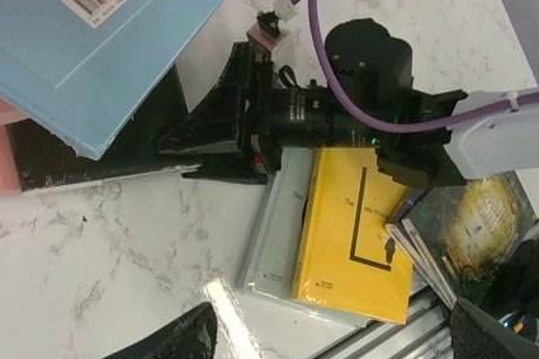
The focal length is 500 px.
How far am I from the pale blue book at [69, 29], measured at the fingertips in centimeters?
23.1
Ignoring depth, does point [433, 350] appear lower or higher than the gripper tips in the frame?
lower
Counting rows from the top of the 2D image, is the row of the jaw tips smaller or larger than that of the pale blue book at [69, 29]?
larger
